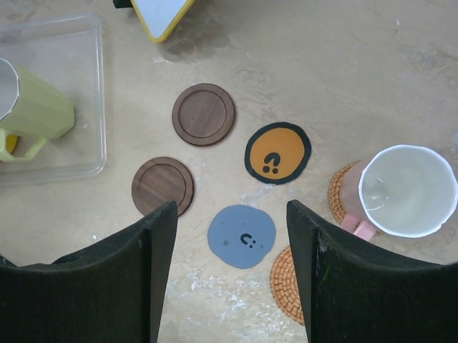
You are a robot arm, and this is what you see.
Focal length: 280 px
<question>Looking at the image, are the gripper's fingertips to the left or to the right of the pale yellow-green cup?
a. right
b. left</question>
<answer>a.</answer>
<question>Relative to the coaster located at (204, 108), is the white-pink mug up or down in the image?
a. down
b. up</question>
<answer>a.</answer>
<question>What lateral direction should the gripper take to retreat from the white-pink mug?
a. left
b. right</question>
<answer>a.</answer>
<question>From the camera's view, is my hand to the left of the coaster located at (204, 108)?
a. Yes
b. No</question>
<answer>b.</answer>
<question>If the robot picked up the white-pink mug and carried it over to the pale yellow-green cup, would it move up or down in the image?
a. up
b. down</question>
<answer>a.</answer>
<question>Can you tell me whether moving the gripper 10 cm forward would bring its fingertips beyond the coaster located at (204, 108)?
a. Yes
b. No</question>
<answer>b.</answer>
